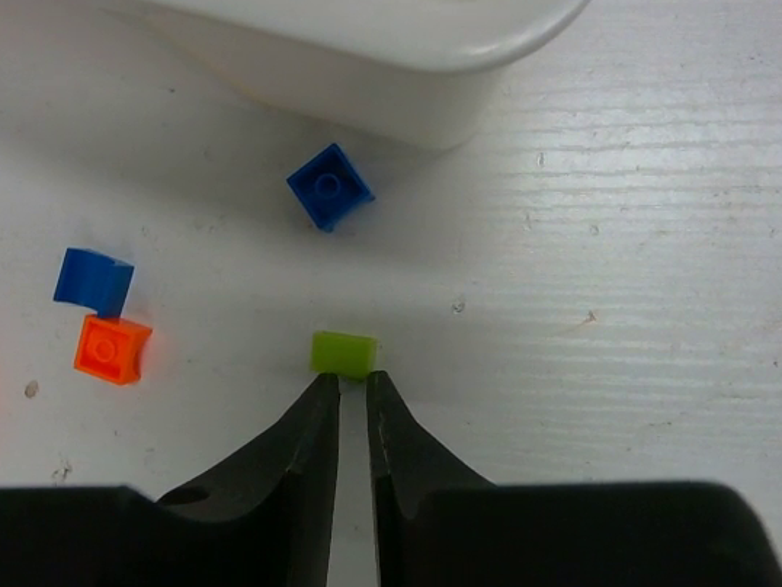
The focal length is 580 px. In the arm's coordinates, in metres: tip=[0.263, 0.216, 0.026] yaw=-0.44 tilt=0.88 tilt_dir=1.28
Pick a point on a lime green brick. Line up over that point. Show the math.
Lime green brick: at (339, 353)
Spot straight below the gripper: (356, 383)
Error right in the image ~ -0.004 m
Error up in the image ~ 0.008 m
Image right, in the arm's axes = (cos(yaw), sin(yaw)) = (cos(-0.44), sin(-0.44)) = (0.905, -0.426)
Image up, in the arm's axes = (-sin(yaw), cos(yaw)) = (0.426, 0.905)
Move = error right * image right + error up * image up = -0.004 * (0.905, -0.426) + 0.008 * (0.426, 0.905) = (0.000, 0.009) m
Target = tip + move = (0.263, 0.216) + (0.000, 0.009) = (0.263, 0.225) m
Distance to move = sqrt(0.000**2 + 0.009**2) = 0.009 m
Lined up before moving (within 0.02 m)? 0.009 < 0.02, so yes
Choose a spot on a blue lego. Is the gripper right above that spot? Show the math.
Blue lego: at (330, 189)
Spot straight below the gripper: (356, 383)
Error right in the image ~ -0.004 m
Error up in the image ~ 0.050 m
Image right, in the arm's axes = (cos(yaw), sin(yaw)) = (cos(-0.44), sin(-0.44)) = (0.905, -0.426)
Image up, in the arm's axes = (-sin(yaw), cos(yaw)) = (0.426, 0.905)
Move = error right * image right + error up * image up = -0.004 * (0.905, -0.426) + 0.050 * (0.426, 0.905) = (0.018, 0.047) m
Target = tip + move = (0.263, 0.216) + (0.018, 0.047) = (0.281, 0.263) m
Distance to move = sqrt(0.018**2 + 0.047**2) = 0.050 m
Lined up (within 0.02 m)? 0.050 >= 0.02, so no
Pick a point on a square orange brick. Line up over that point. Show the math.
Square orange brick: at (111, 346)
Spot straight below the gripper: (356, 383)
Error right in the image ~ -0.067 m
Error up in the image ~ 0.011 m
Image right, in the arm's axes = (cos(yaw), sin(yaw)) = (cos(-0.44), sin(-0.44)) = (0.905, -0.426)
Image up, in the arm's axes = (-sin(yaw), cos(yaw)) = (0.426, 0.905)
Move = error right * image right + error up * image up = -0.067 * (0.905, -0.426) + 0.011 * (0.426, 0.905) = (-0.056, 0.038) m
Target = tip + move = (0.263, 0.216) + (-0.056, 0.038) = (0.207, 0.254) m
Distance to move = sqrt((-0.056)**2 + 0.038**2) = 0.068 m
Lined up before moving (within 0.02 m)? 0.068 >= 0.02, so no
